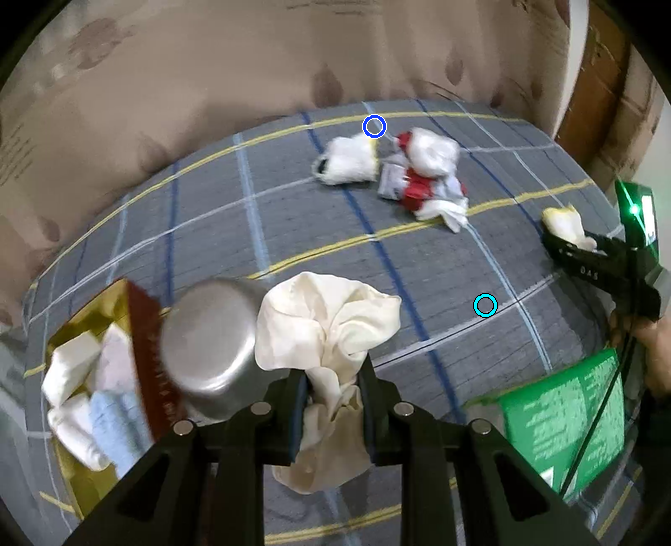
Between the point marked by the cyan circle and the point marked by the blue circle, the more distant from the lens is the point marked by the blue circle.
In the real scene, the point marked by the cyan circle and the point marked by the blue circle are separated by 294 mm, point to point.
